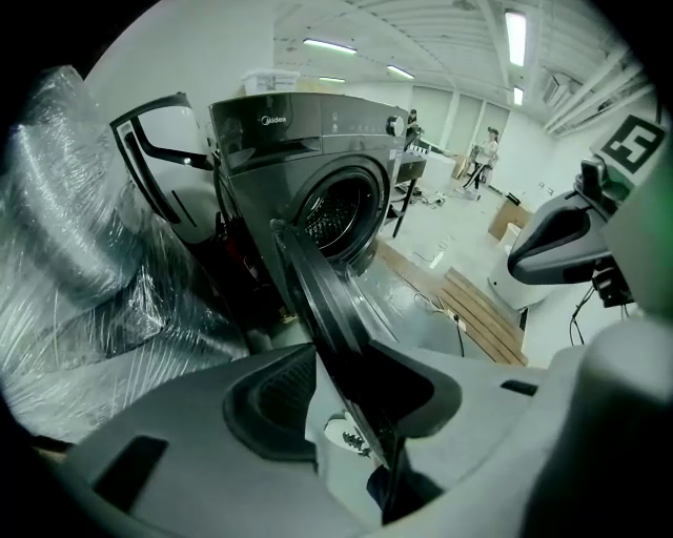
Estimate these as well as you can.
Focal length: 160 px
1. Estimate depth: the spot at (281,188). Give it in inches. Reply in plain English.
Close to 12.5 inches.
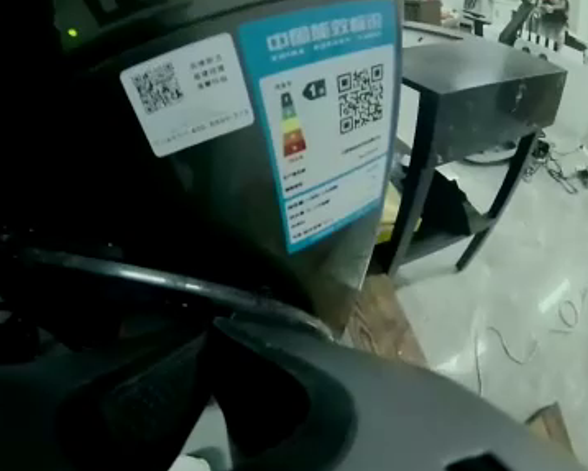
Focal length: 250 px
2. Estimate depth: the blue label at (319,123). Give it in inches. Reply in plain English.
Close to 3.8 inches.
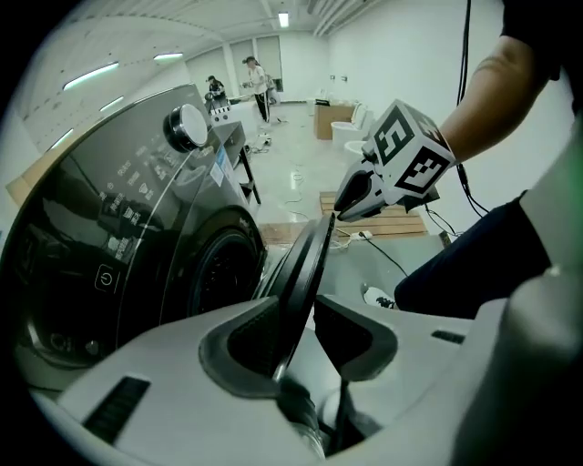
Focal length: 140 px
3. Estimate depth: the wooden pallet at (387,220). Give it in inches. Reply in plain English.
Close to 42.9 inches.
